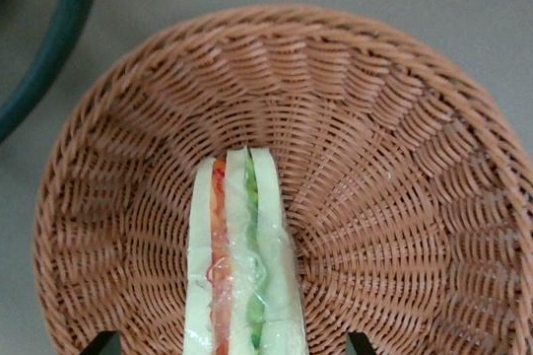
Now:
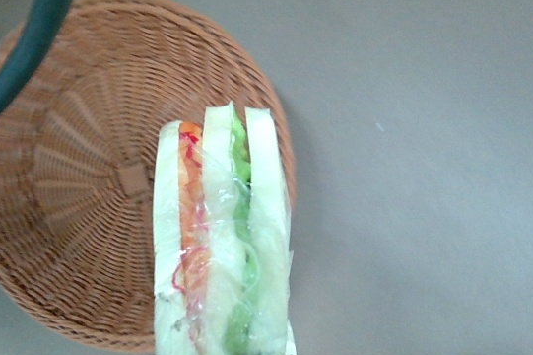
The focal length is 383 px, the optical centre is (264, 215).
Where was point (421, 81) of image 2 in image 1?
out of view
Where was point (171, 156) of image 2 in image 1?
moved
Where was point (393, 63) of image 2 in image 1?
out of view
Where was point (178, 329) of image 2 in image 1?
moved
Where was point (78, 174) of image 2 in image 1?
hidden
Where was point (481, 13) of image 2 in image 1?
out of view
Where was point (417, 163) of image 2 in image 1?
out of view
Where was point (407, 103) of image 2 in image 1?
out of view
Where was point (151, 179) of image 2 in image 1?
[297, 272]
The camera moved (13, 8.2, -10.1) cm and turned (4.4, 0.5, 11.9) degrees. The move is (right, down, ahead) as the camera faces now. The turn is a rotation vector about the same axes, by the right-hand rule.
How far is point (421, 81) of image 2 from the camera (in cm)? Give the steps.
Same point in image 1: out of view, so can't triangulate
Depth: about 32.3 cm
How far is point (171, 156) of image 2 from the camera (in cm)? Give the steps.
Same point in image 1: it moved, so can't triangulate
Depth: about 13.8 cm
